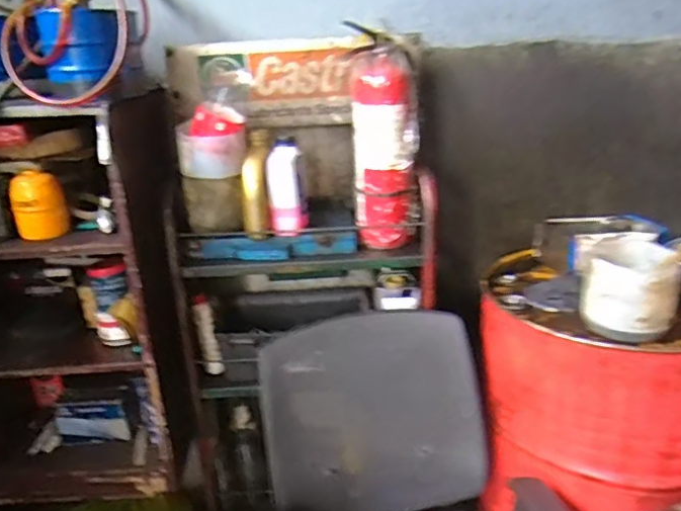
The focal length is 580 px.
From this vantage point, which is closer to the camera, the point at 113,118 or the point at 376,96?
the point at 113,118

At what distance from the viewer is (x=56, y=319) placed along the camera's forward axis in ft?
4.89

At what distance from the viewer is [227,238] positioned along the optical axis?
4.498 feet

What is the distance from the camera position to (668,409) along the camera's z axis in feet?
3.58

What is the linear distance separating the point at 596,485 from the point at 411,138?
837 millimetres

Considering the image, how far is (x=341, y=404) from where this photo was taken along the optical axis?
142.0 centimetres

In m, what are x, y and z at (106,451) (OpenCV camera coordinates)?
(-0.598, 0.502, 1.477)

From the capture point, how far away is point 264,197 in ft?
4.45

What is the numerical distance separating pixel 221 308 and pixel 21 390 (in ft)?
1.84

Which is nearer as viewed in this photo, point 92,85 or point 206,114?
point 92,85

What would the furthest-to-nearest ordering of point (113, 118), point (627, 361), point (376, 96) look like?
point (376, 96) → point (113, 118) → point (627, 361)

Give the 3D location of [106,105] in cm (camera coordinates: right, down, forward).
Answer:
(-45.8, -29.4, 112.9)

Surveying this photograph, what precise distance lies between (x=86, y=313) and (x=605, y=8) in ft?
5.24

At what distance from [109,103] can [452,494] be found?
1153mm

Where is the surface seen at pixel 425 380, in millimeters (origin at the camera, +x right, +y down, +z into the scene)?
(197, 292, 1342)

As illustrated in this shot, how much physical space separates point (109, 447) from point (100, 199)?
63.6 centimetres

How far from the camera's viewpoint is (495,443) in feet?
4.54

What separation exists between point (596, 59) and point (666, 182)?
43.7cm

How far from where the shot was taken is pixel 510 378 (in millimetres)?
1326

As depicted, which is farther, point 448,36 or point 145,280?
point 448,36

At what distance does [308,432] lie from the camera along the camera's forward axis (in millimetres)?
1429

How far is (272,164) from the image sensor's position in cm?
134.8

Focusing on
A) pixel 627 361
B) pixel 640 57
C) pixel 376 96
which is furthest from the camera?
pixel 640 57
